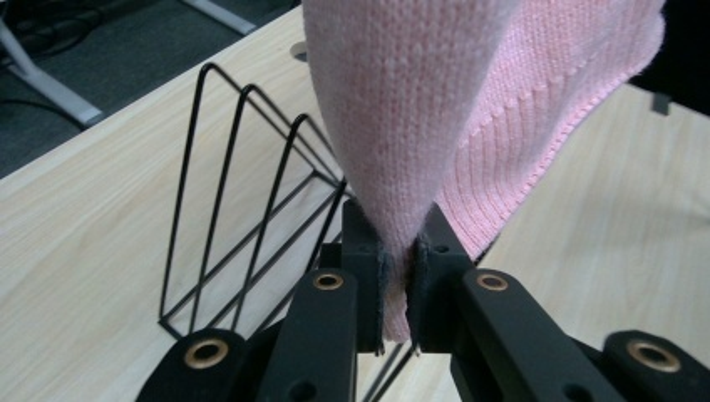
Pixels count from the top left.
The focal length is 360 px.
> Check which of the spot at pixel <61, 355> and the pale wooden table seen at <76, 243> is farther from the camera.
The pale wooden table seen at <76, 243> is further.
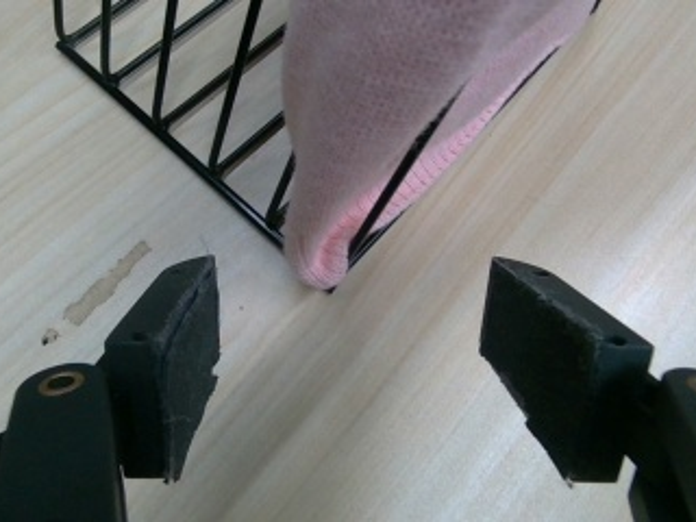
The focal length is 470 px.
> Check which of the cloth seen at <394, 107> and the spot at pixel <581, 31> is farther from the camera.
The spot at pixel <581, 31> is further.
